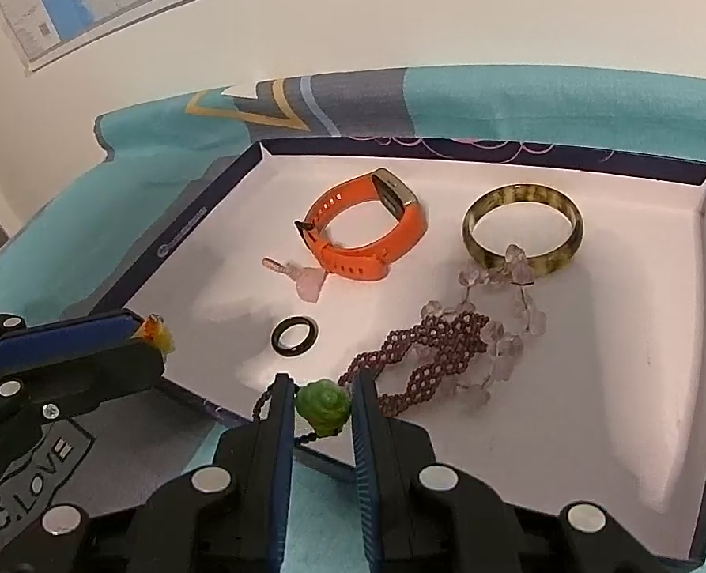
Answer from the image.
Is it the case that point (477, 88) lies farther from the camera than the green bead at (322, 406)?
Yes.
